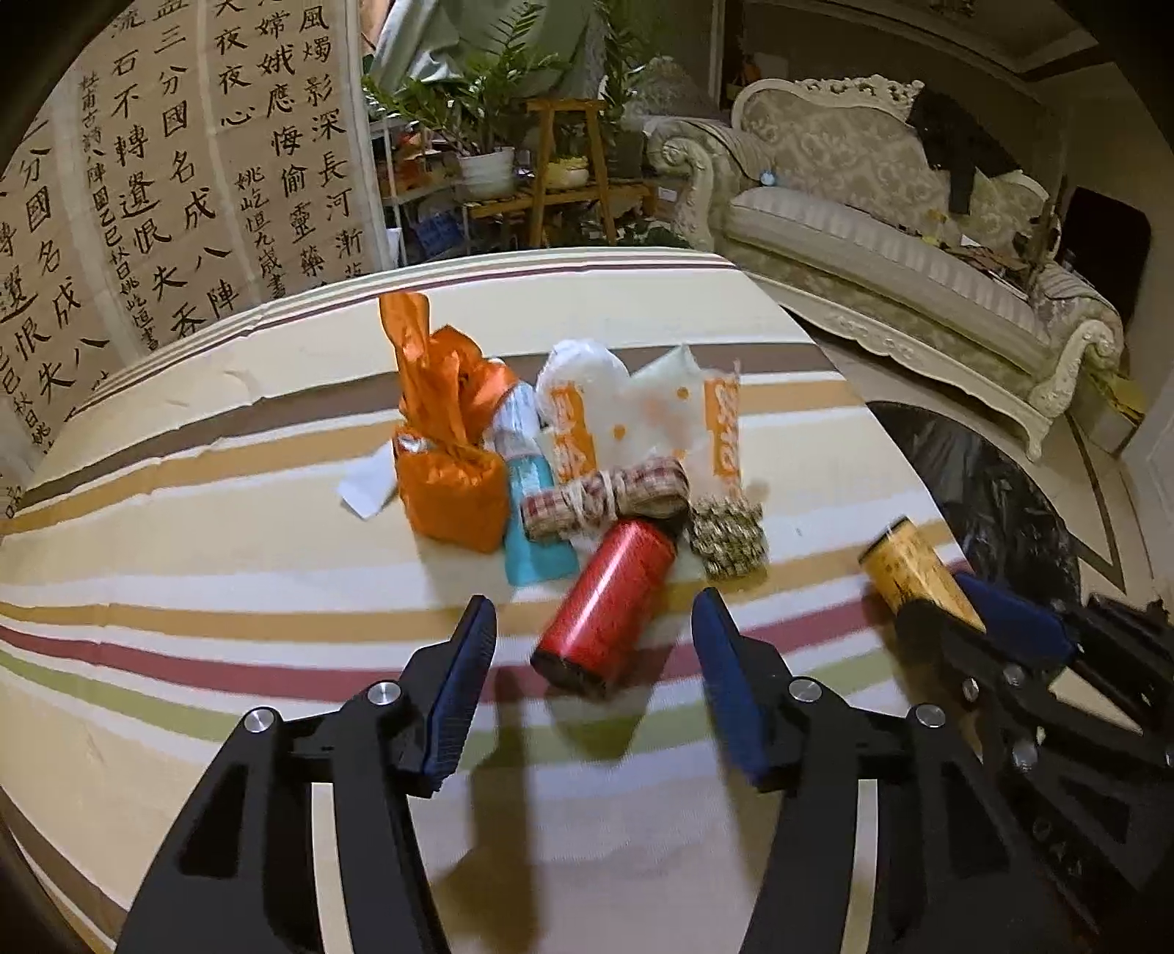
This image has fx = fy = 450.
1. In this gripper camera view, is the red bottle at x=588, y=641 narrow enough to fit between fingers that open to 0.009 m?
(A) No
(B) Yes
A
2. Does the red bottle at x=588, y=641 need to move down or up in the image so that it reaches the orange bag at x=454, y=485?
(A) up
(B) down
A
